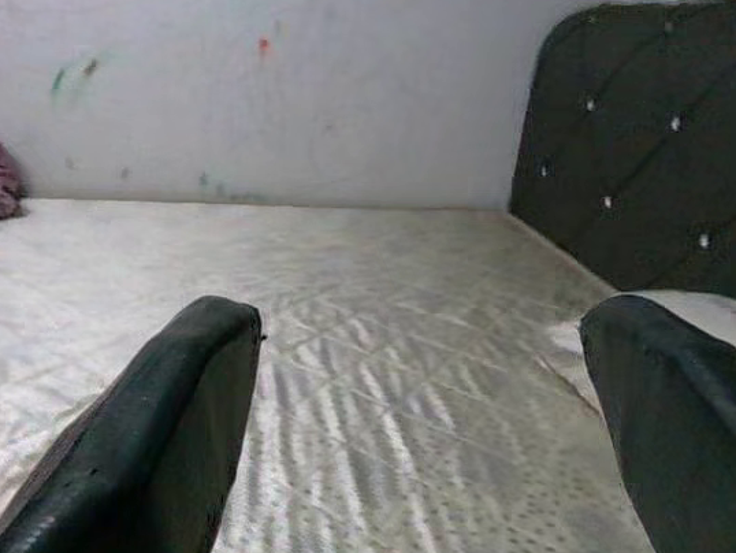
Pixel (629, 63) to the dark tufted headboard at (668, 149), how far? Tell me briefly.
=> I'd say 21.8 centimetres.
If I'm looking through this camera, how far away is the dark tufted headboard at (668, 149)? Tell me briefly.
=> 98.6 centimetres or so.
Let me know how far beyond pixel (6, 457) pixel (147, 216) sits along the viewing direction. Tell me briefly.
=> Roughly 67.8 centimetres.
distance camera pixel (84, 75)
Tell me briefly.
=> About 124.7 centimetres.
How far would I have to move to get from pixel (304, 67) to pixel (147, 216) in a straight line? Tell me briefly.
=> Around 50.3 centimetres.
